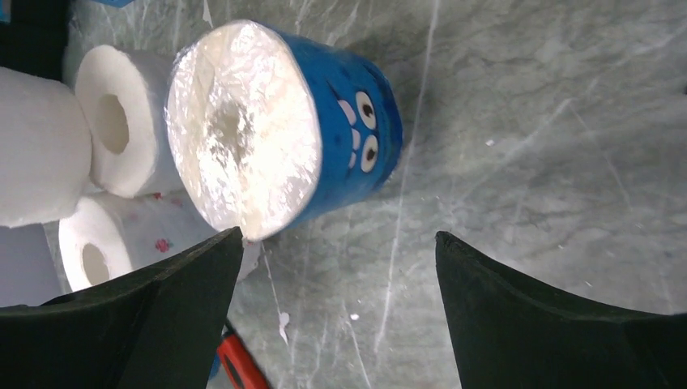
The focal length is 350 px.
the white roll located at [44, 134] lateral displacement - Left: 19.6 cm.
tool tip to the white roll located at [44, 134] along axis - 9.4 cm.
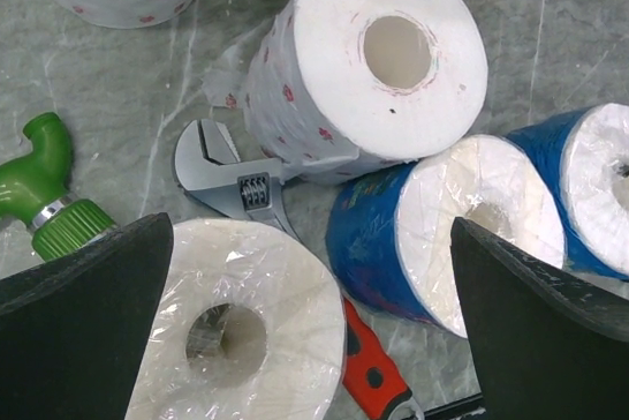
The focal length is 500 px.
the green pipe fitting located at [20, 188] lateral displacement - Left: 15.5 cm.
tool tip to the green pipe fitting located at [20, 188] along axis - 7.1 cm.
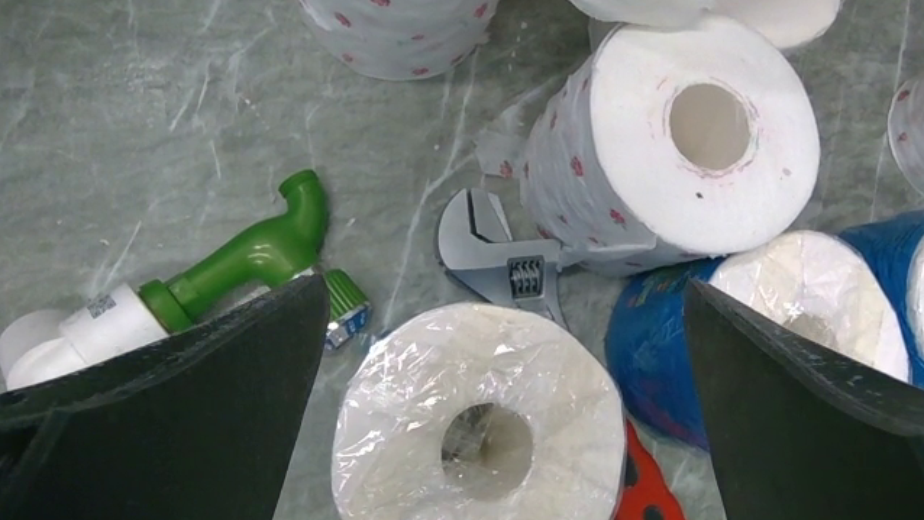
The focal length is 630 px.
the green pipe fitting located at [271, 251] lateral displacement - Left: 11.6 cm.
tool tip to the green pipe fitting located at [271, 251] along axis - 9.1 cm.
